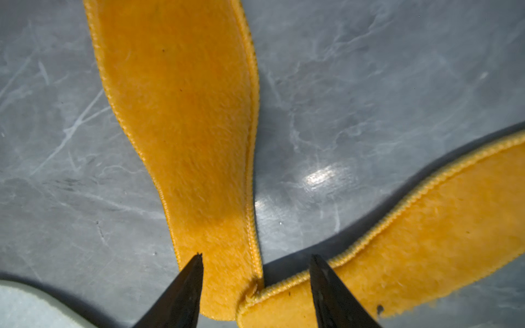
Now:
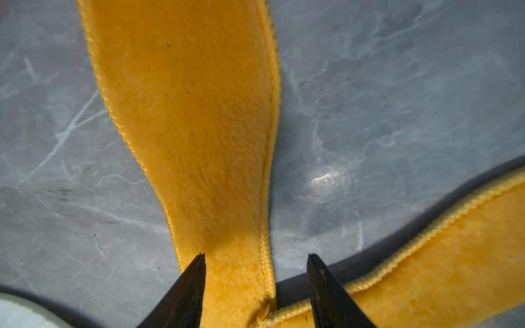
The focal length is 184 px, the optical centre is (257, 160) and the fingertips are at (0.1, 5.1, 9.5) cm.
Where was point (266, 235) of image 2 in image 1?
[251, 217]
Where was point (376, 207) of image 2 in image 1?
[349, 190]
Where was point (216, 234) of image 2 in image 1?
[206, 216]
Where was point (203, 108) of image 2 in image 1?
[193, 104]
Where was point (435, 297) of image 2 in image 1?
[404, 271]
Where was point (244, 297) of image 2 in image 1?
[234, 277]
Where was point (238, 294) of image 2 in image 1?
[228, 274]
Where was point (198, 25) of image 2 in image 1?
[188, 34]
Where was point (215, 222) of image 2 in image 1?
[205, 205]
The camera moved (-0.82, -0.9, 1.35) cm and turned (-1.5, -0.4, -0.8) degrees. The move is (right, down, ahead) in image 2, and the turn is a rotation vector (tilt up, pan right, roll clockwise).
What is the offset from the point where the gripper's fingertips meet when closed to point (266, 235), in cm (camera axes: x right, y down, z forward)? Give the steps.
Same point in image 1: (251, 217)
Lens distortion: small
Without the rotation = (251, 217) rotated by (1.5, 0.4, 0.8) degrees = (252, 212)
Disparity in y = 212 - 235 = -23 px
Pixels from centre = 212 - 160 = 52 px
Depth = (focal length * move down - pixels from centre * move ahead) / disparity = (184 * (-0.9) - 52 * 1.35) / (-23) = (-165.6 - 70.2) / (-23) = -235.8 / (-23) = 10.3 cm
Right of the camera ≈ 0.5 cm
Down from the camera ≈ 3.9 cm
Offset = (right, down, depth) - fingertips = (0.5, 3.9, 10.3) - (0.1, 5.1, 9.5) = (0.4, -1.2, 0.8) cm
Would the fingertips close on that exact spot? maybe
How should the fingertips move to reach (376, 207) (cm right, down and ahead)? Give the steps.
Same point in image 1: (349, 190)
Lens distortion: small
Without the rotation = (349, 190) rotated by (1.5, 0.4, 0.8) degrees = (350, 186)
Disparity in x = 350 - 376 = -26 px
Pixels from centre = 350 - 257 = 93 px
Depth = (focal length * move right - pixels from centre * move ahead) / disparity = (184 * (-0.82) - 93 * 1.35) / (-26) = (-150.88 - 125.55) / (-26) = -276.43 / (-26) = 10.6 cm
Right of the camera ≈ 6.8 cm
Down from the camera ≈ 2.5 cm
Offset = (right, down, depth) - fingertips = (6.8, 2.5, 10.6) - (0.1, 5.1, 9.5) = (6.7, -2.6, 1.1) cm
Would the fingertips close on that exact spot? no
